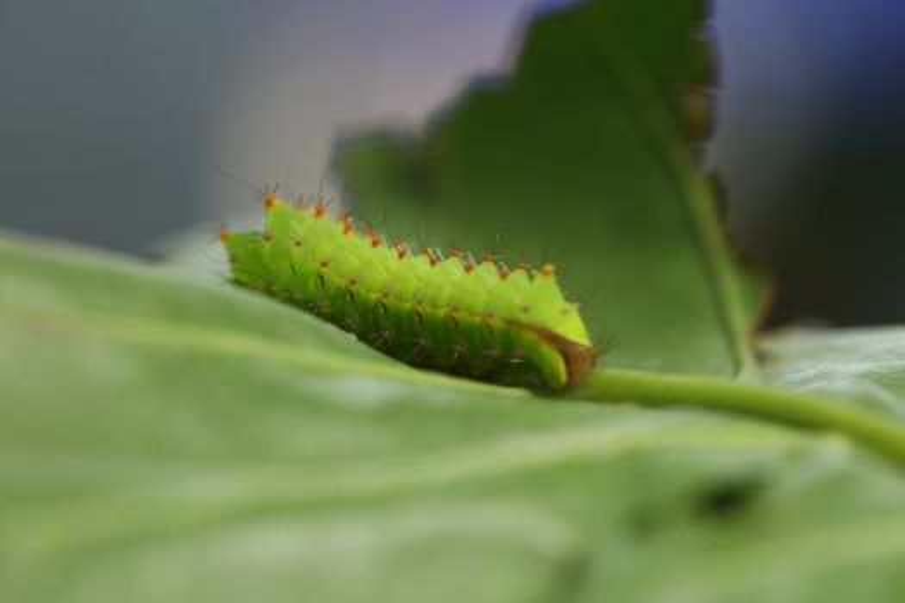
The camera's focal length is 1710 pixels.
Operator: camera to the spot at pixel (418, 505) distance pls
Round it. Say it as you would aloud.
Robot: ten centimetres
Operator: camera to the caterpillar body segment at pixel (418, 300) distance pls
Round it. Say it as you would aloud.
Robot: fourteen centimetres
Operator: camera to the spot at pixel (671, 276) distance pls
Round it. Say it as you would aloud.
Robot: eighteen centimetres
